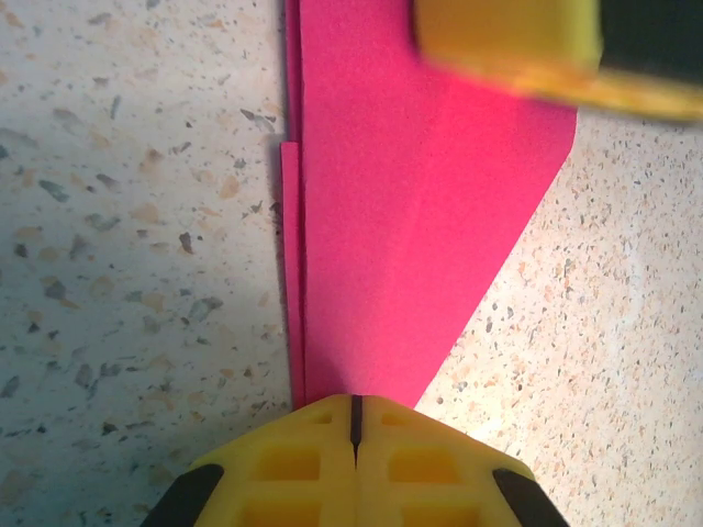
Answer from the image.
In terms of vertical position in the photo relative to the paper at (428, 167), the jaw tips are further down.
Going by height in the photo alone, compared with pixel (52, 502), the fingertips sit higher.
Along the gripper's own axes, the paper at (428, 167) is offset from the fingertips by 1.6 cm to the right, 4.7 cm up and 3.3 cm forward.
